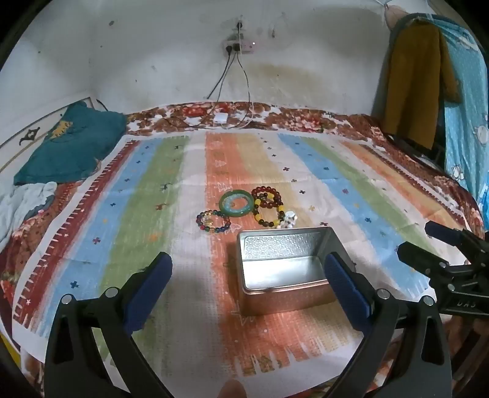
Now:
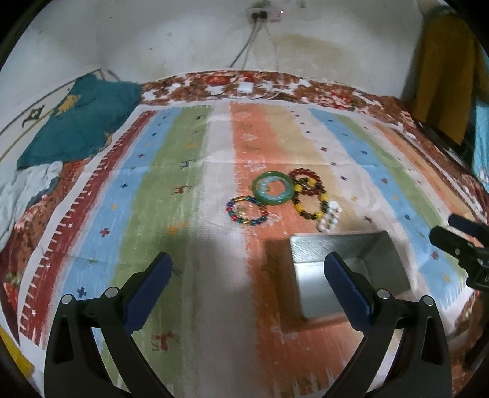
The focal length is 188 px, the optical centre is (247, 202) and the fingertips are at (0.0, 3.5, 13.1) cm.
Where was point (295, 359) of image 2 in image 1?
[254, 339]
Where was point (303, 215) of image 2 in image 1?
[261, 223]
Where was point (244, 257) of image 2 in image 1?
[210, 256]
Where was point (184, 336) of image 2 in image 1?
[158, 317]
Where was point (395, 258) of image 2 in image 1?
[339, 249]
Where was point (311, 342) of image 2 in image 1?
[268, 325]
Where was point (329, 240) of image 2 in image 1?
[273, 236]
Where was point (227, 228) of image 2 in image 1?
[196, 235]
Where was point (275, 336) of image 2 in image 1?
[235, 319]
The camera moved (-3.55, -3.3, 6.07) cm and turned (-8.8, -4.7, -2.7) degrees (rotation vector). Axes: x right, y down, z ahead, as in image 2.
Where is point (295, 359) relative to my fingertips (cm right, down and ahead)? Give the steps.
Same point in image 1: (254, 339)
Lens distortion: too large to triangulate
Depth ≈ 14.5 cm
Right of the camera ≈ 5.1 cm
Down from the camera ≈ 17.0 cm
Offset = (right, down, depth) - fingertips = (5.1, 17.0, 14.5) - (0.0, 3.5, 13.1) = (5.1, 13.5, 1.4) cm
Between the fingers? no
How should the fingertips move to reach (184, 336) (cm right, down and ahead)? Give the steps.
Same point in image 1: (158, 317)
Lens distortion: too large to triangulate
Depth ≈ 15.6 cm
Right of the camera ≈ -6.8 cm
Down from the camera ≈ 14.4 cm
Offset = (right, down, depth) - fingertips = (-6.8, 14.4, 15.6) - (0.0, 3.5, 13.1) = (-6.8, 10.9, 2.5) cm
Between the fingers? no
